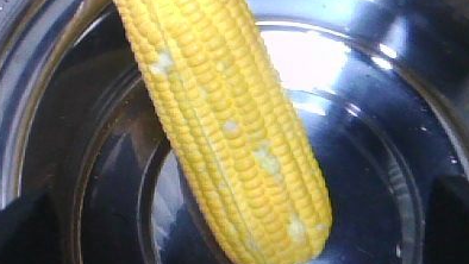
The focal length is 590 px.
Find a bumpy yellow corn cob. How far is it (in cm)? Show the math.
Position in the image: (235, 131)
Edges: (140, 68), (252, 18)
Size in the image = sqrt((252 - 140)^2 + (68 - 18)^2) = 123 px
Actual size: about 4.6 cm
Distance from the camera = focal length * actual size / size in the image = 590 * 4.6 / 123 = 22.1 cm
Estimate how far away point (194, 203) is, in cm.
28.7
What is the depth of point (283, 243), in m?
0.231
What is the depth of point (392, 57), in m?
0.291
